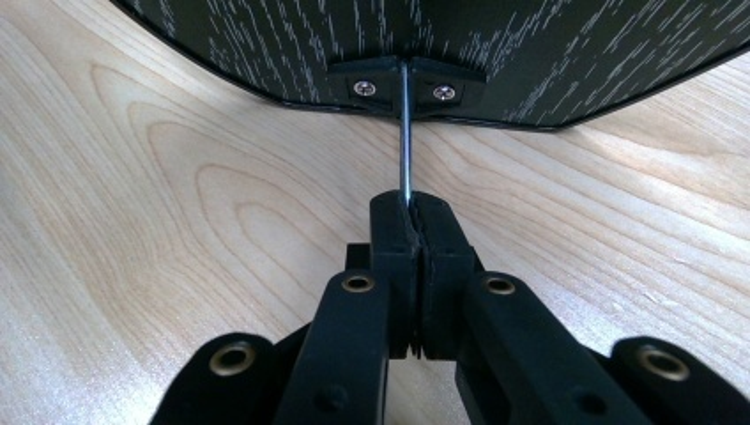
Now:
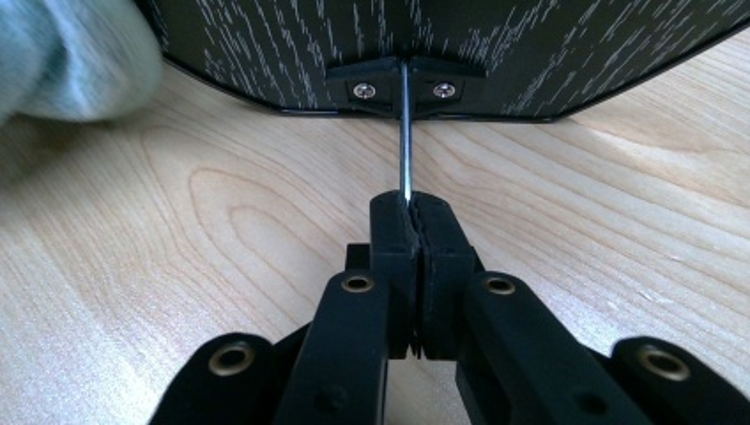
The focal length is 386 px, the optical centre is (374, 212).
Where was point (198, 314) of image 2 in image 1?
[205, 309]
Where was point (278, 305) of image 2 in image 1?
[284, 302]
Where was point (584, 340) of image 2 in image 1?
[587, 341]
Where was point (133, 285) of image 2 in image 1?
[139, 280]
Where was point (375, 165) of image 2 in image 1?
[382, 164]
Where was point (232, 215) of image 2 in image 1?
[239, 211]
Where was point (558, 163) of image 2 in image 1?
[564, 165]
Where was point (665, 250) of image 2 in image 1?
[671, 253]
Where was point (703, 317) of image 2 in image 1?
[708, 320]
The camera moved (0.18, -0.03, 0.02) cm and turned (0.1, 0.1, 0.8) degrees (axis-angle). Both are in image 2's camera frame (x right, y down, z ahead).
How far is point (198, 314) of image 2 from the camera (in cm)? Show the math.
Same point in image 1: (205, 309)
Lens distortion: small
Corrected for the turn = (205, 309) rotated by (-0.1, -0.1, -0.8) degrees = (205, 312)
Disparity in x = 205 − 198 = 7 px, too small to triangulate
Estimated depth ≈ 10.4 cm
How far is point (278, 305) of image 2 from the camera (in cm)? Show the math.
Same point in image 1: (284, 302)
Lens distortion: small
Corrected for the turn = (284, 302) rotated by (-0.1, -0.1, -0.8) degrees = (285, 304)
Disparity in x = 285 − 278 = 7 px, too small to triangulate
Estimated depth ≈ 10.5 cm
